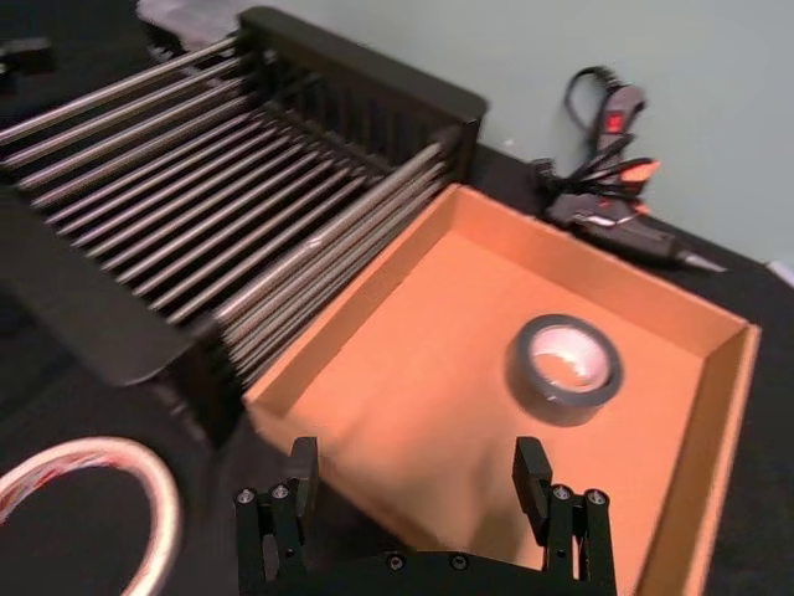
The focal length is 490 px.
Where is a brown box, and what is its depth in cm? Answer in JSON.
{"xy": [392, 378], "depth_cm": 28.1}
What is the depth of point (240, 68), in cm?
38.8
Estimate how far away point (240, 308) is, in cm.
21.2
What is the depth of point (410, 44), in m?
0.420
